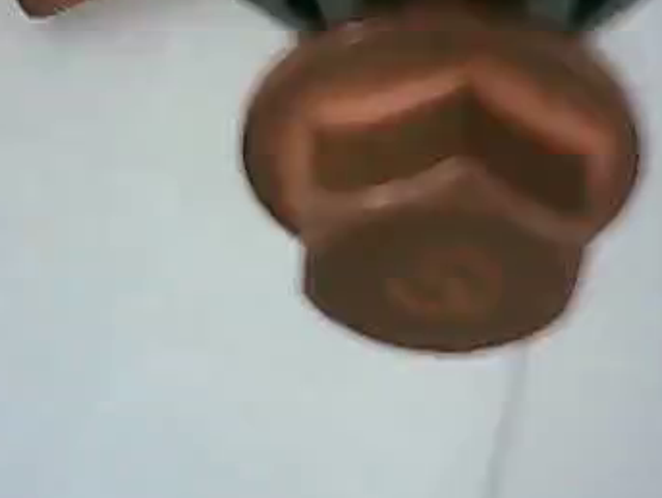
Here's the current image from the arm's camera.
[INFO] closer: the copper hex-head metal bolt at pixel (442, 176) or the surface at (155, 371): copper hex-head metal bolt at pixel (442, 176)
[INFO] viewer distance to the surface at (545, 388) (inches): 11.5
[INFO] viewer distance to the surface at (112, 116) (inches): 10.3
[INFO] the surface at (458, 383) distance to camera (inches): 11.3
